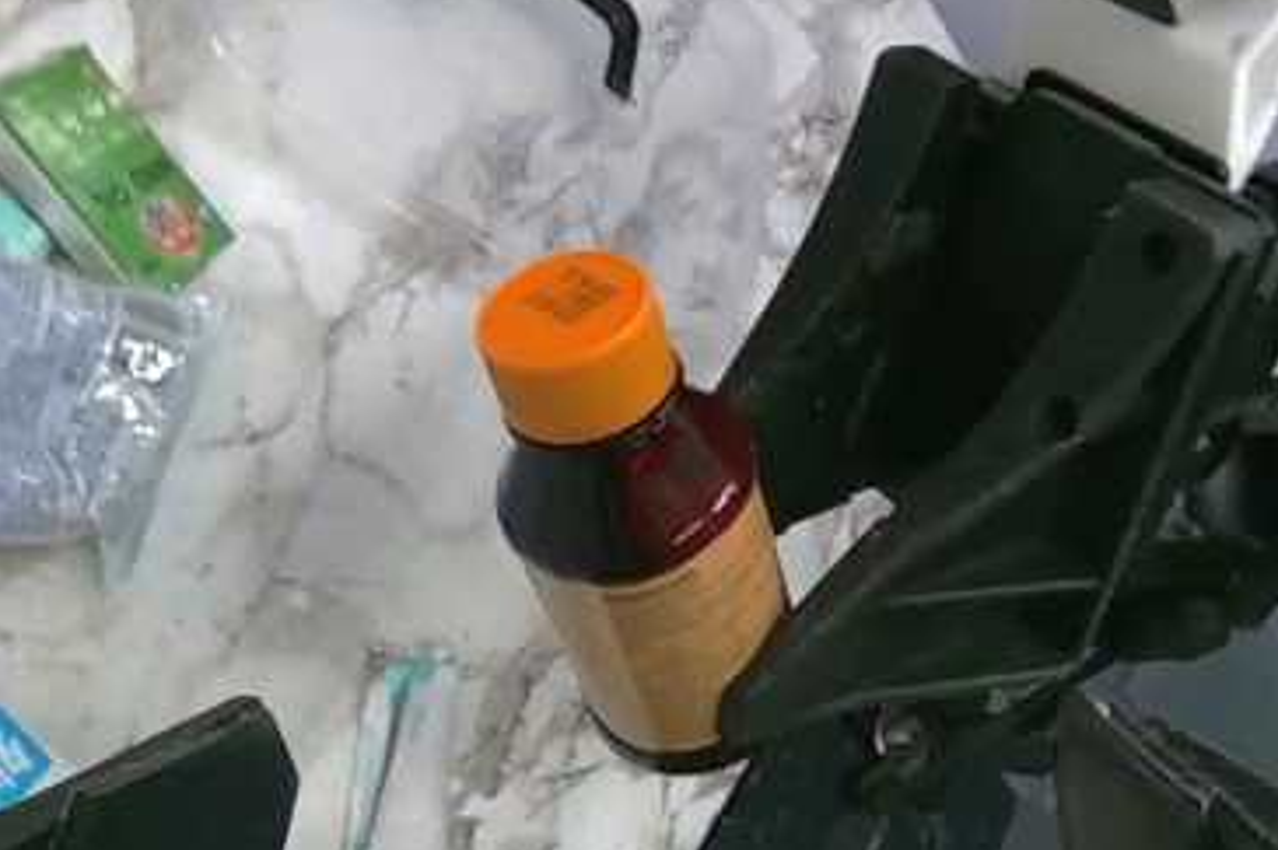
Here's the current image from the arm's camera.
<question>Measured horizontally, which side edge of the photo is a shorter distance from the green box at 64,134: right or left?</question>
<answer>Left</answer>
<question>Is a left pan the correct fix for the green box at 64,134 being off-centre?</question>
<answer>Yes</answer>
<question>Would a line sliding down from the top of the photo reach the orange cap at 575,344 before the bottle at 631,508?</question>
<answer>Yes</answer>
